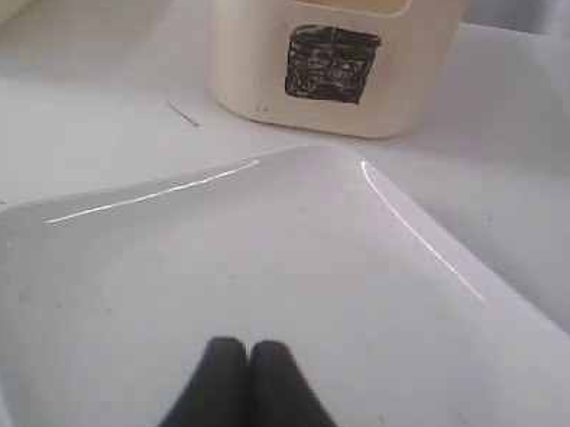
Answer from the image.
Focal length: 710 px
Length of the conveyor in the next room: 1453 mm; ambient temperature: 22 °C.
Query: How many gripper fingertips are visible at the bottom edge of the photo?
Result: Two fingertips
Query: What depth would a depth sensor at the camera report for the square bin near [346, 12] (inches)? Write numbers in words.
Result: fifteen inches
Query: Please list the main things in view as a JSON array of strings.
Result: ["white tray", "cream container with a black scribbled patch", "dark gripper fingers"]
Query: Which is the more faraway one, the plate near [368, 272] or the point at [287, 411]?
Result: the plate near [368, 272]
Query: Are the camera and the point at [408, 68] separated by more than 30 inches?
Result: no
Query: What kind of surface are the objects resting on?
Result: The objects are resting on a flat, white surface.
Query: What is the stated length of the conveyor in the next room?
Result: 1453 mm
